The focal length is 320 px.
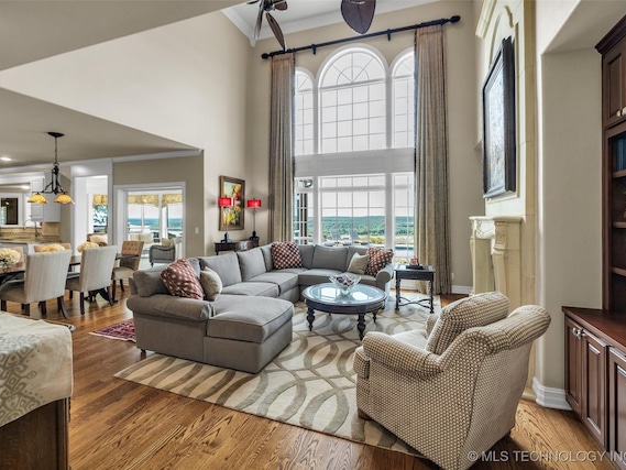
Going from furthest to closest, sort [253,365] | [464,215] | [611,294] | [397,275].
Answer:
[464,215]
[397,275]
[253,365]
[611,294]

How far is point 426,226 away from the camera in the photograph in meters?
5.83

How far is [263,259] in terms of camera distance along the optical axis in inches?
212

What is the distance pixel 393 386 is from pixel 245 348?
1316mm

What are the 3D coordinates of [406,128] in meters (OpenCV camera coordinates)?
(1.86, -2.12, 6.27)

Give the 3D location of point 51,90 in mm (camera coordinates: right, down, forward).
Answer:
(-2913, -1606, 3564)

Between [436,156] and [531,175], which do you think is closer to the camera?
[531,175]

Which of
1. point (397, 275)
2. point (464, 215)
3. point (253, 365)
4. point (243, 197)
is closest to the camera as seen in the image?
point (253, 365)

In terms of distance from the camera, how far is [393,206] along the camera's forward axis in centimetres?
641

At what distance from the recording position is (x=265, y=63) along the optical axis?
286 inches

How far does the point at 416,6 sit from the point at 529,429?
6958mm

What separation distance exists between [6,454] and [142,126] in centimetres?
441

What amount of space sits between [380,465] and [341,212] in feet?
17.9

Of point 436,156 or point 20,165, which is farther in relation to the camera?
point 20,165

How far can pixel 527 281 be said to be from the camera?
242 centimetres

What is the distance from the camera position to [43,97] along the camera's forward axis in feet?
11.4

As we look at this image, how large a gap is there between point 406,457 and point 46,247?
18.0ft

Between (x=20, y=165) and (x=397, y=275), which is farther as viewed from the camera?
(x=20, y=165)

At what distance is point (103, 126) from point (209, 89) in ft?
7.54

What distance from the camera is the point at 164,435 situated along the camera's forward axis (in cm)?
195

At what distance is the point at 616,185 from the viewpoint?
203 centimetres

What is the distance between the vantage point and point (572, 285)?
7.10 ft

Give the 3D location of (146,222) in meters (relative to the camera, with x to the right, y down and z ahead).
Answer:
(-4.10, -0.30, 7.88)
